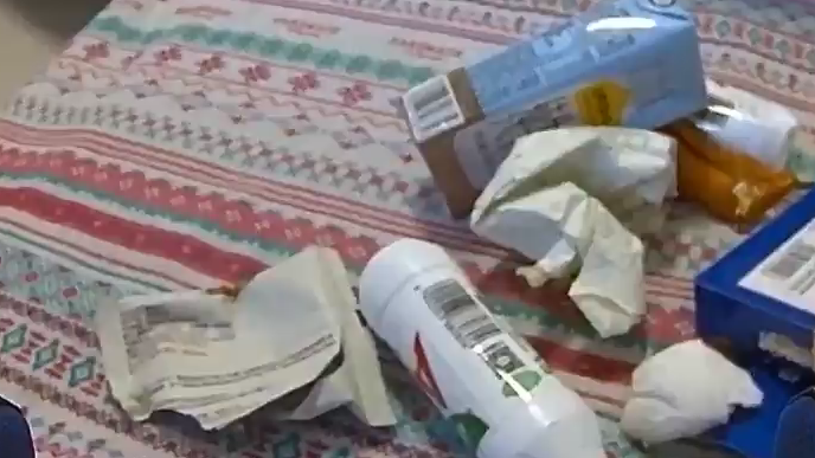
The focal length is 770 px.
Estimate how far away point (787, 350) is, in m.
0.230
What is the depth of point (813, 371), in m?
0.226
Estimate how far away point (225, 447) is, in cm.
25.7
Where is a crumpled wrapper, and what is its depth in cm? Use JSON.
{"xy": [232, 341], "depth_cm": 29.7}
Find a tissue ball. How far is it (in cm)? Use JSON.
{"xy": [688, 388], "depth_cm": 23.5}
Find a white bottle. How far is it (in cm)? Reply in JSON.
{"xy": [481, 376], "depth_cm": 24.3}
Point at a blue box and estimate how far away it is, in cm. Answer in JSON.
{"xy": [813, 270], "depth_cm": 24.3}
